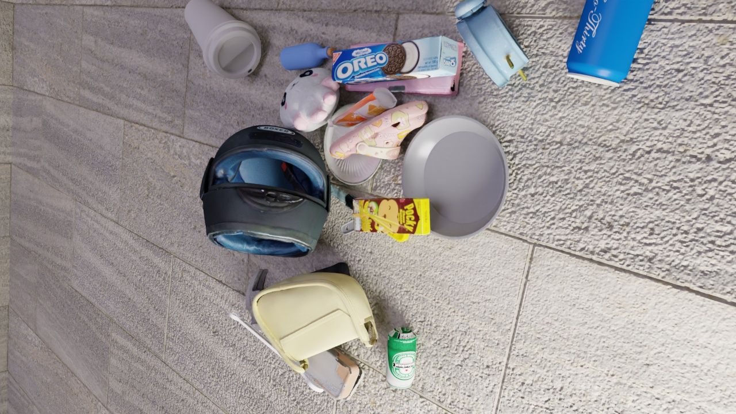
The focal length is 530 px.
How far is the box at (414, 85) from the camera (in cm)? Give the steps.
Edges: (347, 90), (465, 45)
Physical span ≈ 22.3 cm
Span in the image = sqrt((465 - 347)^2 + (90 - 45)^2) = 126 px
Depth = focal length * physical span / span in the image = 530 * 22.3 / 126 = 93.8 cm
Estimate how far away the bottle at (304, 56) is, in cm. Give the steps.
Edges: (280, 59), (335, 49)
Physical span ≈ 11.4 cm
Span in the image = sqrt((335 - 280)^2 + (59 - 49)^2) = 56 px
Depth = focal length * physical span / span in the image = 530 * 11.4 / 56 = 107.9 cm
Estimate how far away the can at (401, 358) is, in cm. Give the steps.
Edges: (402, 327), (399, 388)
Physical span ≈ 11.2 cm
Span in the image = sqrt((402 - 399)^2 + (388 - 327)^2) = 61 px
Depth = focal length * physical span / span in the image = 530 * 11.2 / 61 = 97.3 cm
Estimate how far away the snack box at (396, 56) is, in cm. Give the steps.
Edges: (332, 65), (458, 54)
Physical span ≈ 21.3 cm
Span in the image = sqrt((458 - 332)^2 + (65 - 54)^2) = 126 px
Depth = focal length * physical span / span in the image = 530 * 21.3 / 126 = 89.6 cm
